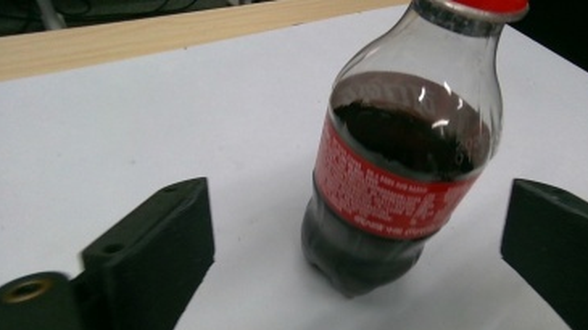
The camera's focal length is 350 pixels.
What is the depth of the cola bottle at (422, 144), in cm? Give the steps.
Real size ≈ 6.0 cm
Endpoints: (324, 124), (488, 159)
Size in the image = √((488 − 324)² + (159 − 124)²) = 168 px
Distance from the camera = focal length × real size / size in the image = 350 × 6.0 / 168 = 12.5 cm
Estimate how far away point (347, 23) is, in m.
0.365
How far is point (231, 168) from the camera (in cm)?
21.7
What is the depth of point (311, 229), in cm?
16.8
